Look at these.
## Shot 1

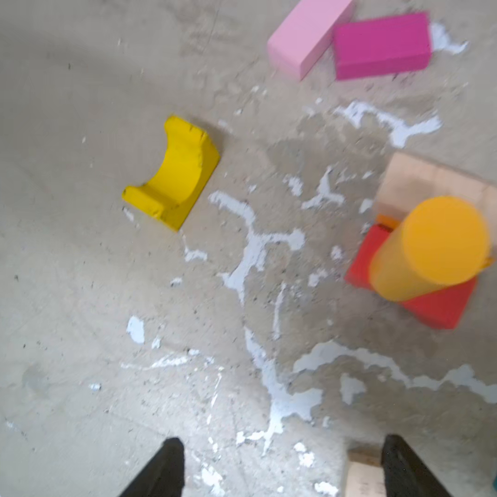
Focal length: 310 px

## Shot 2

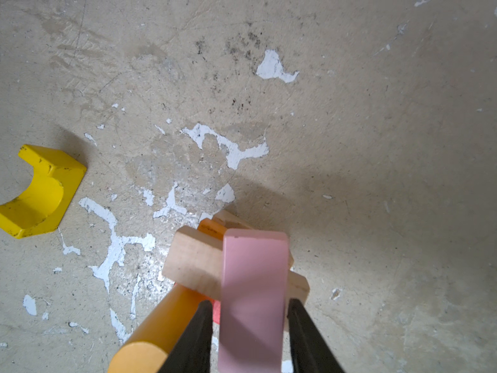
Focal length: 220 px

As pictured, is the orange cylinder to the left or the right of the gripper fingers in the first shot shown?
Right.
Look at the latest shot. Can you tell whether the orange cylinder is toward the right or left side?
Left.
